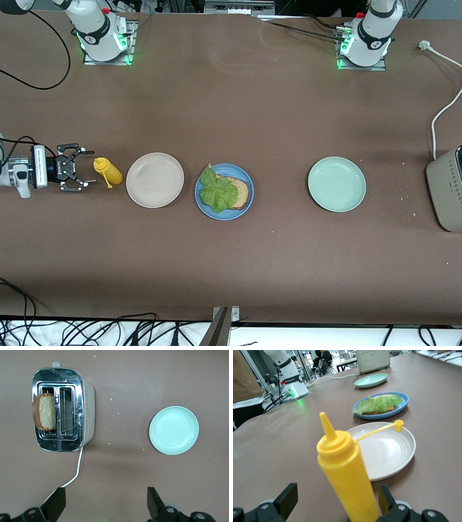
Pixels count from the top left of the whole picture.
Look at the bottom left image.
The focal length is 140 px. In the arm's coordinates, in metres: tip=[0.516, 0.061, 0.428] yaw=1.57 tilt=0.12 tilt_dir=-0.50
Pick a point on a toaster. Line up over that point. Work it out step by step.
Toaster: at (86, 403)
Where the gripper would land: (119, 432)
Gap right in the picture ≈ -0.092 m
Gap up in the picture ≈ 0.114 m
Picture right, in the arm's axes = (cos(yaw), sin(yaw)) = (cos(1.57), sin(1.57)) = (0.001, 1.000)
Picture up, in the arm's axes = (-sin(yaw), cos(yaw)) = (-1.000, 0.001)
Move = gap right · picture right + gap up · picture up = -0.092 · (0.001, 1.000) + 0.114 · (-1.000, 0.001) = (-0.114, -0.092) m
New position = tip + move = (0.516, 0.061) + (-0.114, -0.092) = (0.402, -0.031) m
Length of the move = √((-0.114)² + (-0.092)²) = 0.146 m
Already lined up (within 0.02 m)? 0.146 ≥ 0.02, so no
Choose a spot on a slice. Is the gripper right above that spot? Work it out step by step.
Slice: at (45, 411)
Where the gripper would land: (119, 432)
Gap right in the picture ≈ -0.197 m
Gap up in the picture ≈ 0.093 m
Picture right, in the arm's axes = (cos(yaw), sin(yaw)) = (cos(1.57), sin(1.57)) = (0.001, 1.000)
Picture up, in the arm's axes = (-sin(yaw), cos(yaw)) = (-1.000, 0.001)
Move = gap right · picture right + gap up · picture up = -0.197 · (0.001, 1.000) + 0.093 · (-1.000, 0.001) = (-0.093, -0.197) m
New position = tip + move = (0.516, 0.061) + (-0.093, -0.197) = (0.423, -0.136) m
Length of the move = √((-0.093)² + (-0.197)²) = 0.218 m
Lined up (within 0.02 m)? 0.218 ≥ 0.02, so no
